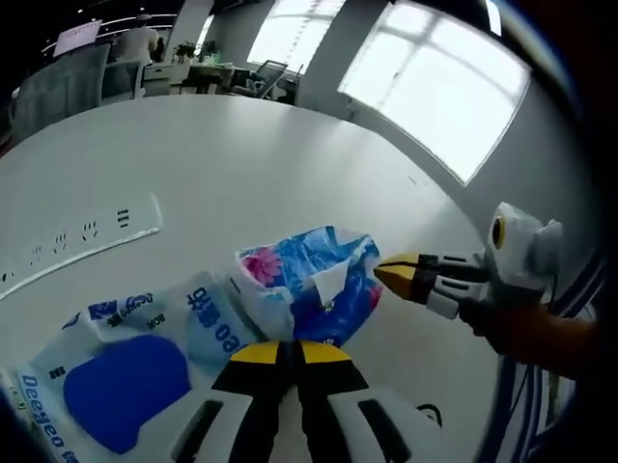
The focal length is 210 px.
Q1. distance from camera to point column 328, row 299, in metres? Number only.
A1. 0.125

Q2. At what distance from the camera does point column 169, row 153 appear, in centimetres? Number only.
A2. 23.8

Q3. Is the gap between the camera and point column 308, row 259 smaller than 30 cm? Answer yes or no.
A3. Yes.

